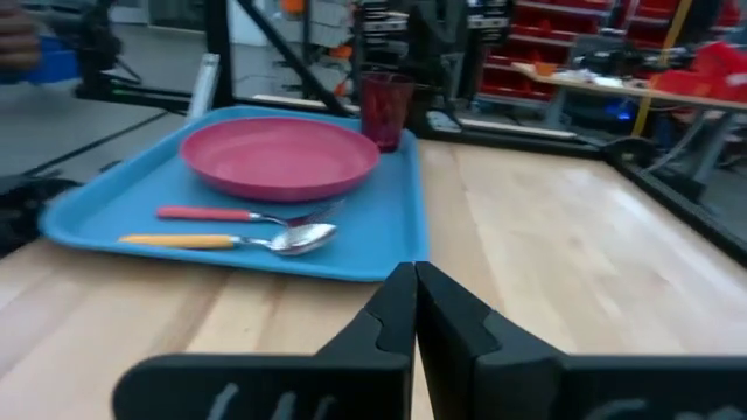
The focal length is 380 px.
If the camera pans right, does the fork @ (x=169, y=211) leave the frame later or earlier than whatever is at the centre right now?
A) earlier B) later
A
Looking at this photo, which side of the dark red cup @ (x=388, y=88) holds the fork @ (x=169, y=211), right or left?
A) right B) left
B
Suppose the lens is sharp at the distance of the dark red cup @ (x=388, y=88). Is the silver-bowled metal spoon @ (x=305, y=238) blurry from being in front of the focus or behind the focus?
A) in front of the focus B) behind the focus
A
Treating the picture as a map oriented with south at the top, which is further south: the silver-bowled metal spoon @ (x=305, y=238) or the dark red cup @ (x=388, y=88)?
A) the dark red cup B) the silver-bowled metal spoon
A
